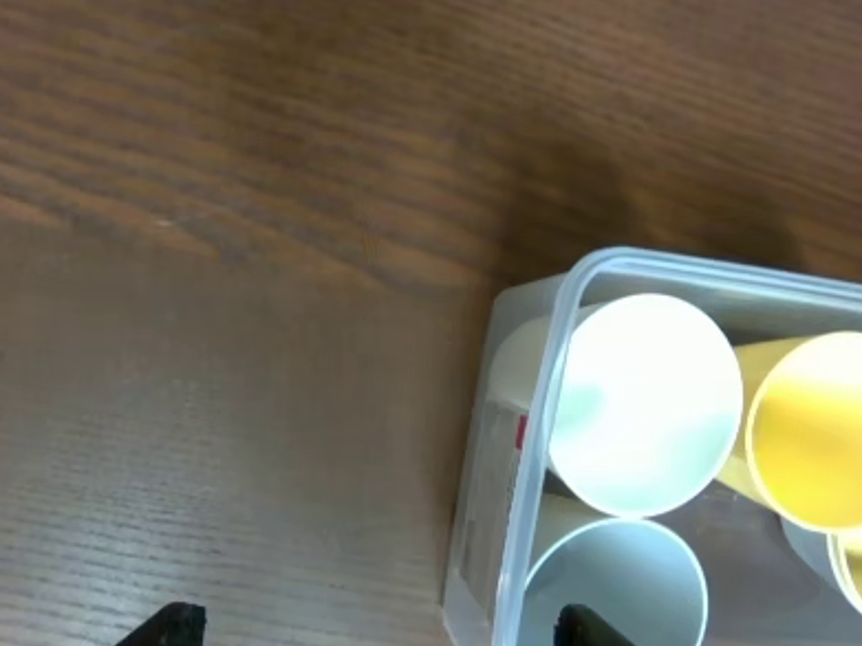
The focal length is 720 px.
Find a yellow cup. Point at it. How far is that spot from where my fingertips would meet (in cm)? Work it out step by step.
Where the fingertips would meet: at (361, 642), depth ≈ 9.5 cm
Yellow cup: at (834, 446), depth ≈ 28.7 cm
Ahead = object depth - fingertip depth = 28.7 - 9.5 = 19.2 cm
Right of the fingertips ≈ 18.9 cm
Down from the fingertips ≈ -1.1 cm
Distance = √(ahead² + right² + down²) = √(19.2² + 18.9² + (-1.1)²) = 27.0 cm
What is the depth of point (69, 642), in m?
0.31
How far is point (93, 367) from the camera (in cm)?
29.8
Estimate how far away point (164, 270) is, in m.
0.30
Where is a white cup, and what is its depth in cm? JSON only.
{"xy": [613, 565], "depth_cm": 29.9}
